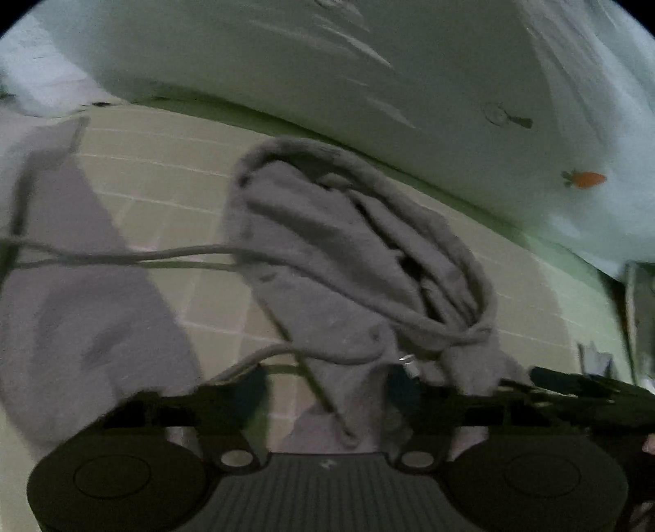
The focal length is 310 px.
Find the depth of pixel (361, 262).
About 19.9 centimeters.
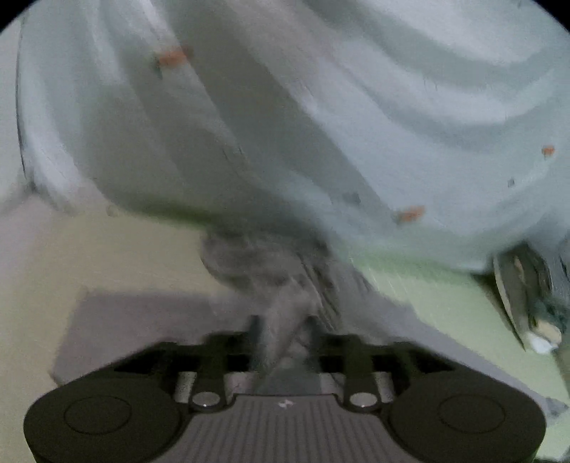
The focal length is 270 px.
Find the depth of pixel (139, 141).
About 36.9 centimeters.
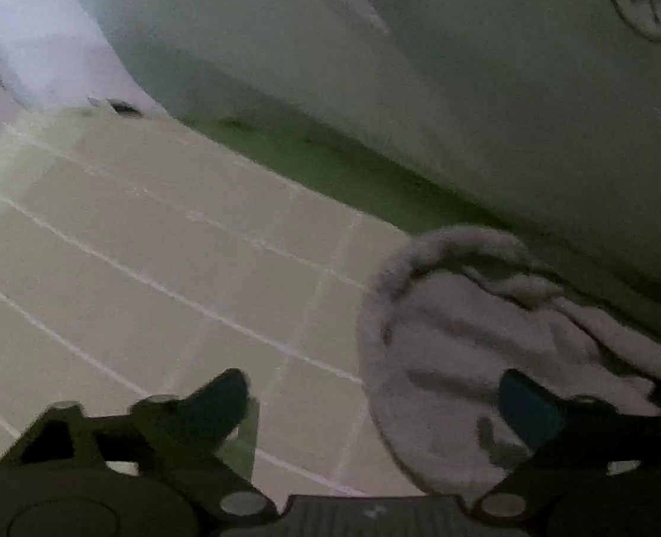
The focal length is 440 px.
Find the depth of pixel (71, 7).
About 23.1 centimeters.
